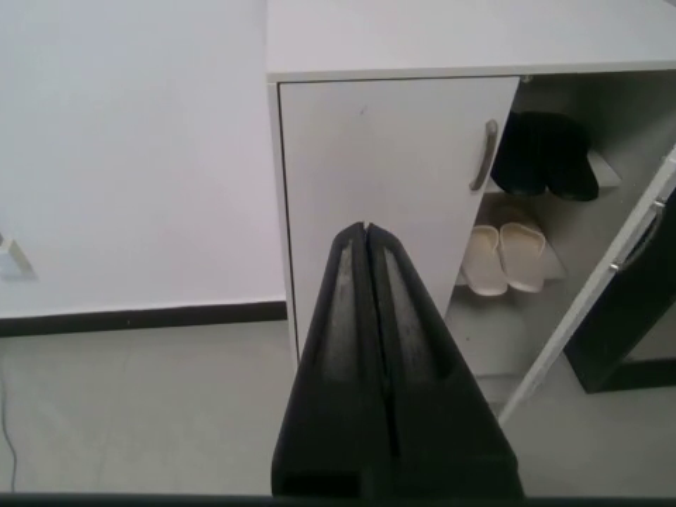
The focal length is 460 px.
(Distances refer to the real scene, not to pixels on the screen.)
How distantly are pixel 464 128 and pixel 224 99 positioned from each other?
1.436 feet

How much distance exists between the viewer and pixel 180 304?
115.6 centimetres

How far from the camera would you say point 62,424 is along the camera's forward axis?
103.2 centimetres

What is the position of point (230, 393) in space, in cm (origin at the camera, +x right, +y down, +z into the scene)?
(-25.8, 33.5, 109.3)

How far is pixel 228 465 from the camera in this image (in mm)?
990

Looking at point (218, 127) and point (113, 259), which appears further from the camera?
point (113, 259)

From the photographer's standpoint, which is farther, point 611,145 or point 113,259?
point 113,259

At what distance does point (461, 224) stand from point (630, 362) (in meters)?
0.747

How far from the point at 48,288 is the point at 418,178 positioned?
93.4cm

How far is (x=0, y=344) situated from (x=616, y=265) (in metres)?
1.381

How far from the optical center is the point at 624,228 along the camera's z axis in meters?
0.704

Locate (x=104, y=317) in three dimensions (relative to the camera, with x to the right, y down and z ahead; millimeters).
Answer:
(-587, 161, 1145)

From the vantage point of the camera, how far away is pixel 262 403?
3.550ft

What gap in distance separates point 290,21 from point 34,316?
1.010 meters

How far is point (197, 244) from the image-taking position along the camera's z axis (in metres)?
1.016

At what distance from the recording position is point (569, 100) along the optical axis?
0.856 meters

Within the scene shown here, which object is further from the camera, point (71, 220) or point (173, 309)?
point (173, 309)

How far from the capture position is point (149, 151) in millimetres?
840

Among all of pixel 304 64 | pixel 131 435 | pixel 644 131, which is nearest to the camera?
pixel 304 64

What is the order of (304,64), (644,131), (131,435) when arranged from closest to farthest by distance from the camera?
1. (304,64)
2. (644,131)
3. (131,435)

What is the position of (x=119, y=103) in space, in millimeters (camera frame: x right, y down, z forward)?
(-369, -252, 771)

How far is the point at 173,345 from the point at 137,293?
16.3 cm

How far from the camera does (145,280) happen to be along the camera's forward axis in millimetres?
1084
